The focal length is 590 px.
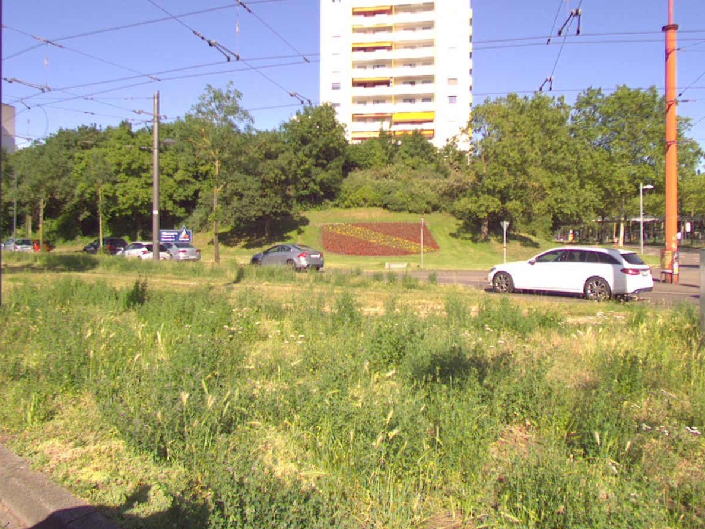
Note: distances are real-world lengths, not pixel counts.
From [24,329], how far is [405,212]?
155ft

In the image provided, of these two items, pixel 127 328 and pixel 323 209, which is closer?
pixel 127 328

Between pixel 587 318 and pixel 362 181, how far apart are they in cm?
4553

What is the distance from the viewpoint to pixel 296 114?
5243cm

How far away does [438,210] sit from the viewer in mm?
54336

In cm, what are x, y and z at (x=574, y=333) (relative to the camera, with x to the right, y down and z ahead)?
(345, 103, 929)

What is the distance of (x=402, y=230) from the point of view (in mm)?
48948

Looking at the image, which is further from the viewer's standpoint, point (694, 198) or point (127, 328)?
point (694, 198)

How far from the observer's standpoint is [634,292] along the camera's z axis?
15.4 meters

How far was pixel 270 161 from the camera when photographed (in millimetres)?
45045

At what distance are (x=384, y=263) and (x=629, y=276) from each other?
2515 centimetres

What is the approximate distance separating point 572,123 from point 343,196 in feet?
115

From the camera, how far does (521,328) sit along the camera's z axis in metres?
8.70

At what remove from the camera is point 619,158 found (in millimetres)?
69823

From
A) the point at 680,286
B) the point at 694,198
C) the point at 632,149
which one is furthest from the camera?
the point at 694,198

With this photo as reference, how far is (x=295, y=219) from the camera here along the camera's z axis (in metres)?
47.0

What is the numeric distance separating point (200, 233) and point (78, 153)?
55.6 ft

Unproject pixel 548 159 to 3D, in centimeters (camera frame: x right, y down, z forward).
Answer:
(2347, -1224, 7026)

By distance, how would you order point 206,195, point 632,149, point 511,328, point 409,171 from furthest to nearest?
point 632,149
point 409,171
point 206,195
point 511,328

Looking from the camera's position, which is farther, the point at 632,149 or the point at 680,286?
the point at 632,149

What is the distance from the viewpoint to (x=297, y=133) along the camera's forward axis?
5340 centimetres

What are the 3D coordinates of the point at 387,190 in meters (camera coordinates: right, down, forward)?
(3.16, -6.53, 53.16)

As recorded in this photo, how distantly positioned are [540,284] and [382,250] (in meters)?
27.0
